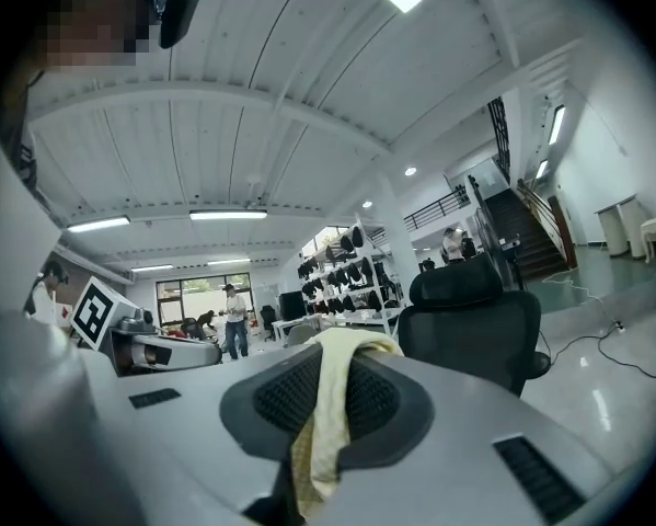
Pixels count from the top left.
Input: Does point x=186, y=254 appear deeper in the image than point x=409, y=278? Return a boolean.
Output: True
Input: Estimate the distance that separates point x=480, y=341 and point x=271, y=136.
Output: Roughly 2.38 meters in a straight line.
Input: Taking 0.92 meters as the threshold, is point x=271, y=136 beyond it from the camera? Return a boolean.
Output: True
Input: Seen from the camera, which is farther off, point x=256, y=318 or point x=480, y=341?
Output: Point x=256, y=318, by depth.
Input: Can you tell how far point x=449, y=318 is from the camera?
Output: Close to 0.48 meters.
